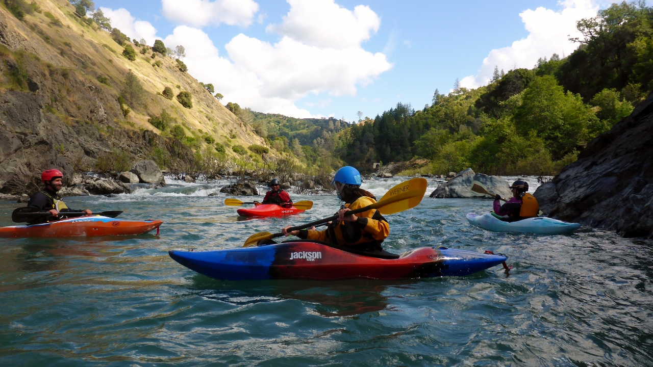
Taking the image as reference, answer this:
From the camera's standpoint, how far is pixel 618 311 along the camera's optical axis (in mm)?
3021

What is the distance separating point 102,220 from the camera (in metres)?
6.62

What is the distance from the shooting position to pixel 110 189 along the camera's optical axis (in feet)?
50.7

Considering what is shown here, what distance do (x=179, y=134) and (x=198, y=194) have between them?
25.0 meters

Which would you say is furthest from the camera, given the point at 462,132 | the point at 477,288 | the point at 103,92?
the point at 462,132

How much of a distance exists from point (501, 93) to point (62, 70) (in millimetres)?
44031

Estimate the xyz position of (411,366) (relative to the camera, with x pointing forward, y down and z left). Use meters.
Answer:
(2.19, 1.11, -0.52)

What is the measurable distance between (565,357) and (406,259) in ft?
6.22

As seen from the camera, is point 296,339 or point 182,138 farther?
point 182,138

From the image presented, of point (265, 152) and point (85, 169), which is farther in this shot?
point (265, 152)

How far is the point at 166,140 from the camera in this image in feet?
110

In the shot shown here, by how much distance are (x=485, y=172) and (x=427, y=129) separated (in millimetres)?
49143

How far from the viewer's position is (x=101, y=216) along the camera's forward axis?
6707 mm

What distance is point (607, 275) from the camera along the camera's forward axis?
4043 mm

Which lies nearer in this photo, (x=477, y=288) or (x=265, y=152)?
(x=477, y=288)

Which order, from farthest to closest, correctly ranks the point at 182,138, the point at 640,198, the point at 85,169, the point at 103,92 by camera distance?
1. the point at 182,138
2. the point at 103,92
3. the point at 85,169
4. the point at 640,198

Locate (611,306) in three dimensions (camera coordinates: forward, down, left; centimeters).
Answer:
(312, 107, -247)

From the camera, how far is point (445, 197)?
1661 cm

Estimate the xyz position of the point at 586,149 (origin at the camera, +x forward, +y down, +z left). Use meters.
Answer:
(9.49, -0.89, -6.84)

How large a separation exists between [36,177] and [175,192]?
5081 mm

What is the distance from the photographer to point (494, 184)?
15.3 meters

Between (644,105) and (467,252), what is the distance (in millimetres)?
7521

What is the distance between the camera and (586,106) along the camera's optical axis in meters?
26.2
